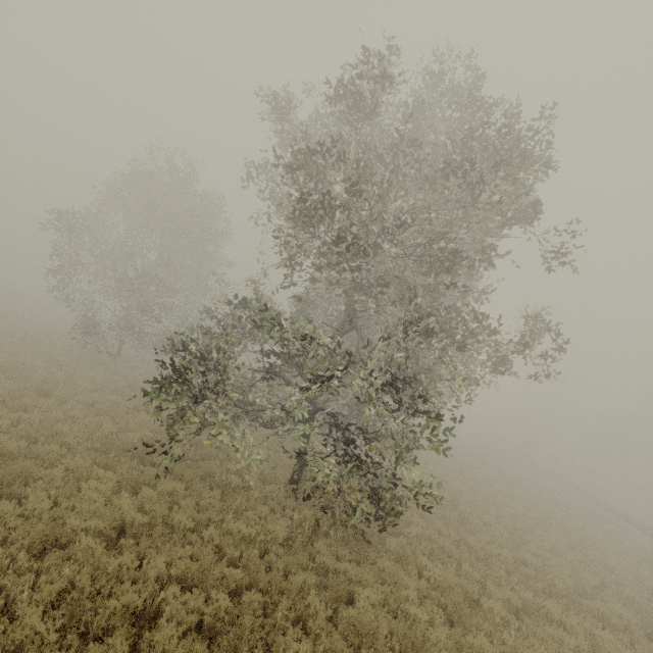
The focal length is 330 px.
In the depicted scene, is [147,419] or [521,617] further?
[147,419]

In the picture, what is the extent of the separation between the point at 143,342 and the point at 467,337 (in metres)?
22.9

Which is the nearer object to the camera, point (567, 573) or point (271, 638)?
point (271, 638)

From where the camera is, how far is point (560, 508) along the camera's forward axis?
962 inches

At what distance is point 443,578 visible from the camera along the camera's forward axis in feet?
30.1

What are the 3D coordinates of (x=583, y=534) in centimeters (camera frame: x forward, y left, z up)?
(1930, -1517, -1227)

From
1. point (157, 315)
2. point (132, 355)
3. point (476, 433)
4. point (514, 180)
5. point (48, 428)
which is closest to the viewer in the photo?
point (514, 180)

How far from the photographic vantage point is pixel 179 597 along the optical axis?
6004 millimetres

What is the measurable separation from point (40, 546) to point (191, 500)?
3774mm

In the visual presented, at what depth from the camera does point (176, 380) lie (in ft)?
27.4

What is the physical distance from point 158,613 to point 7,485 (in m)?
4.81

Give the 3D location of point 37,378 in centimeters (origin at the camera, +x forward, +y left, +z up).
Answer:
(1555, 1377, -245)

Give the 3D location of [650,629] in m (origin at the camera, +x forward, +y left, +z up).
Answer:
(10.57, -10.49, -9.79)

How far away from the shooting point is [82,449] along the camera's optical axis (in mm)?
9828

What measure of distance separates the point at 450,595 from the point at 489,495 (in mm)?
15681

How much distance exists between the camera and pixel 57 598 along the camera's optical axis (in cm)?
508

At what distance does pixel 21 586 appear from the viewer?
5395mm

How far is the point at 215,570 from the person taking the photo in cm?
688

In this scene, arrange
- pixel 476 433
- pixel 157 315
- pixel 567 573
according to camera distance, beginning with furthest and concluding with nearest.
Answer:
1. pixel 476 433
2. pixel 157 315
3. pixel 567 573

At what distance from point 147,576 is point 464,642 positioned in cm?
681

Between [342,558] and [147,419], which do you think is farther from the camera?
[147,419]

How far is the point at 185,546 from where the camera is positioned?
289 inches
